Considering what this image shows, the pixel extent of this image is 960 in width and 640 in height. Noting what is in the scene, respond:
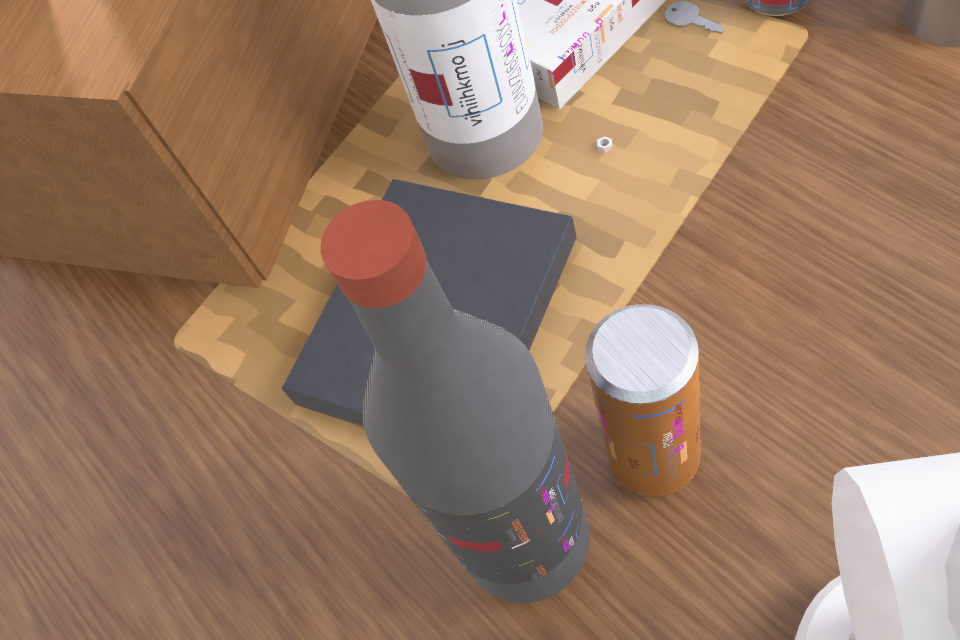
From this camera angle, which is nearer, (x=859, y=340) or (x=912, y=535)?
(x=912, y=535)

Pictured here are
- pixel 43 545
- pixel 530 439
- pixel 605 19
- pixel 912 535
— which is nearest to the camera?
pixel 912 535

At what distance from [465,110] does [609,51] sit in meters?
0.154

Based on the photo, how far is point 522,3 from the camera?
2.342 feet

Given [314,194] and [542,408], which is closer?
[542,408]

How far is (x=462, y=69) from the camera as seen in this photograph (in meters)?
0.597

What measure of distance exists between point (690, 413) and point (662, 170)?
24.4 cm

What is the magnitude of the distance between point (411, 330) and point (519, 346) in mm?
83

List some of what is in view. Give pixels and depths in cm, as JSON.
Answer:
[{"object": "bottle", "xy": [458, 414], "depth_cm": 35.4}]

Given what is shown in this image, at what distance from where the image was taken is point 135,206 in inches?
24.39

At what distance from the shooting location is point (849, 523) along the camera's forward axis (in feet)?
1.055

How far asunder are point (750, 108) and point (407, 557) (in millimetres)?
388

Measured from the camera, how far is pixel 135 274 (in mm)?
714

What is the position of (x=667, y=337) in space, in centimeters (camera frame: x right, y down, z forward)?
(8.8, 0.8, 44.7)

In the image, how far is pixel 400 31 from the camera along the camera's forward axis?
579 millimetres

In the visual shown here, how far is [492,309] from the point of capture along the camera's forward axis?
0.600 meters

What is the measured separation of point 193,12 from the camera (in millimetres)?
565

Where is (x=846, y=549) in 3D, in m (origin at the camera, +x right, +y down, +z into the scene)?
(0.128, 0.080, 0.334)
